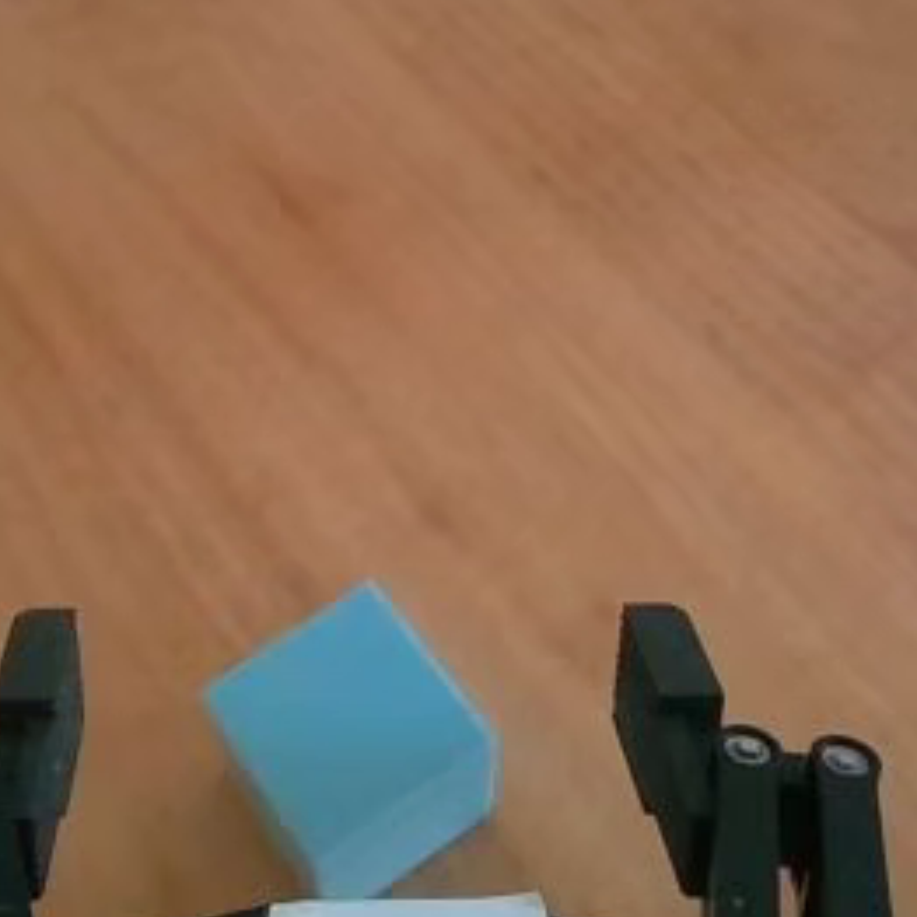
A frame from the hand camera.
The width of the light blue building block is 3.1 centimetres.
